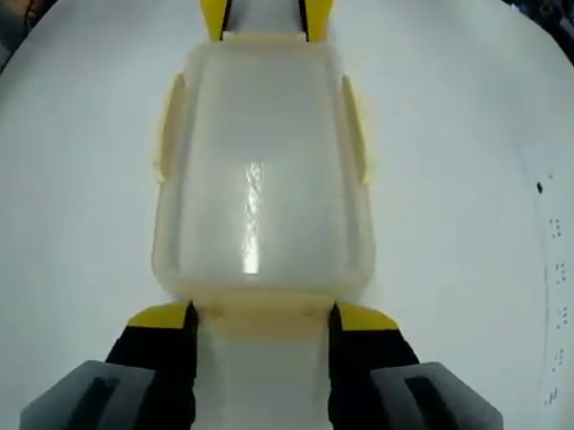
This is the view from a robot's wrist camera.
Measured from the camera, the point at (x=255, y=205) is 142 mm away.
The depth of the point at (x=163, y=26) is 186 mm.
The point at (x=220, y=335) has a depth from the camera of 123 mm.
The point at (x=279, y=346) and the point at (x=353, y=323) differ in depth, and the closer of them is the point at (x=353, y=323).
